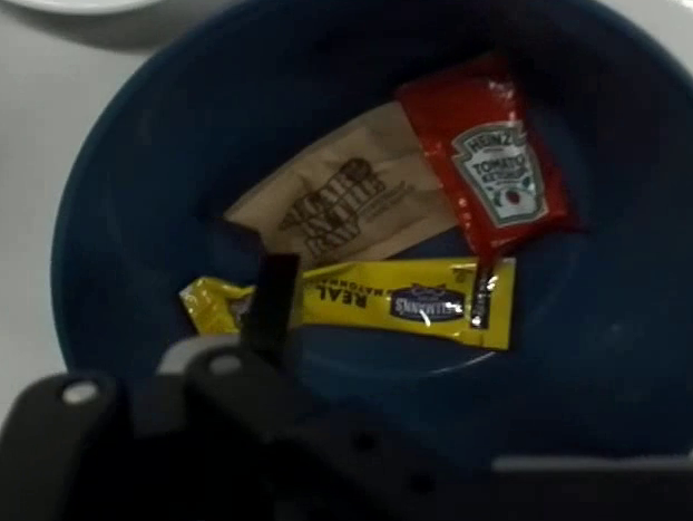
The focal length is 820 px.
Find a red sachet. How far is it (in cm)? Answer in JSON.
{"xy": [491, 164], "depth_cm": 23.6}
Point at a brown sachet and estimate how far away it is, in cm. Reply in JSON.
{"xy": [348, 206], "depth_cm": 24.0}
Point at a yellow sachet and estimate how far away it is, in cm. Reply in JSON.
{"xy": [422, 296], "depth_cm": 24.9}
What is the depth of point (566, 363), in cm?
25.4
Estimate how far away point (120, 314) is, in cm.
22.4
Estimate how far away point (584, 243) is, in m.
0.254
